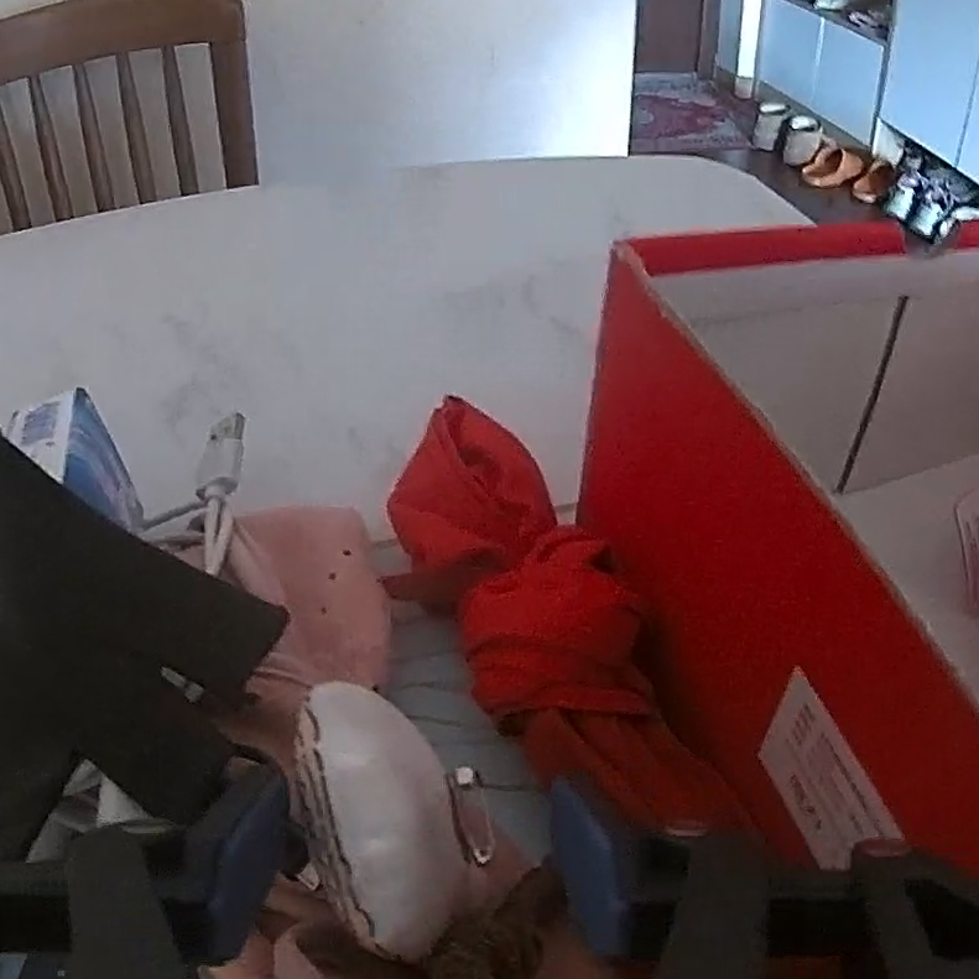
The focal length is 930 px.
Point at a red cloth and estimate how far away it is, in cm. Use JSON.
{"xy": [553, 625], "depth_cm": 21.3}
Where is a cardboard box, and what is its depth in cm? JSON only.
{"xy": [801, 396], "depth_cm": 25.9}
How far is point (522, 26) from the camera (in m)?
1.06
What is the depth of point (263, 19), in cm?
96.6
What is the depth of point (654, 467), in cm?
20.3
